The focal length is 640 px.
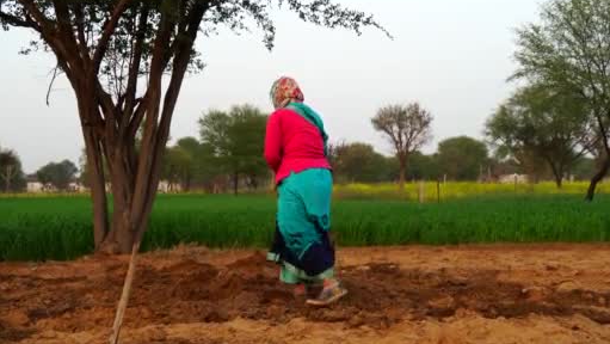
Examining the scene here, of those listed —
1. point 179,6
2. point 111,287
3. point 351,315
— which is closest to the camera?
point 351,315

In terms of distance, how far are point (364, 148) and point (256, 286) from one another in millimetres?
71925

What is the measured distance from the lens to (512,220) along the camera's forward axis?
441 inches

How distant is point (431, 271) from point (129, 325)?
3.73 metres

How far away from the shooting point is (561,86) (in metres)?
22.0

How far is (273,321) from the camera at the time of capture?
4.37 meters

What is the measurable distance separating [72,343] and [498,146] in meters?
50.2

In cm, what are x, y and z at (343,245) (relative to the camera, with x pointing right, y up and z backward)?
(62, -119, -1046)

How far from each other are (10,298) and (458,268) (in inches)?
185

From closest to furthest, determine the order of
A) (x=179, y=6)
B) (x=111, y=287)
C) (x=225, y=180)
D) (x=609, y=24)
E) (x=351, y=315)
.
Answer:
(x=351, y=315) < (x=111, y=287) < (x=179, y=6) < (x=609, y=24) < (x=225, y=180)

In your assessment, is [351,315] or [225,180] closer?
[351,315]

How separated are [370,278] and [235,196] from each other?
41.3 meters

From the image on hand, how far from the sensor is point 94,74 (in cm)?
851

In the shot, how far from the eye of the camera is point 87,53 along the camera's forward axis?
886 cm

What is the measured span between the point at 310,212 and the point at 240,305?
0.86 meters

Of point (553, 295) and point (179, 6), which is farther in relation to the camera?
point (179, 6)

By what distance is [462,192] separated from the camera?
38829 mm

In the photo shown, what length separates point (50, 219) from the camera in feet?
37.4

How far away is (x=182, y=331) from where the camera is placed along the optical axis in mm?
4118

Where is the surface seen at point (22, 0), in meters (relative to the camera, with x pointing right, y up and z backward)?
(-3.66, 2.21, -8.30)

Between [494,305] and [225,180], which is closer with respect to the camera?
[494,305]

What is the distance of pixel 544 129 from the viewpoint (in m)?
45.5

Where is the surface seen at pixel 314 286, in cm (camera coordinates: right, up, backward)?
(8, -92, -520)
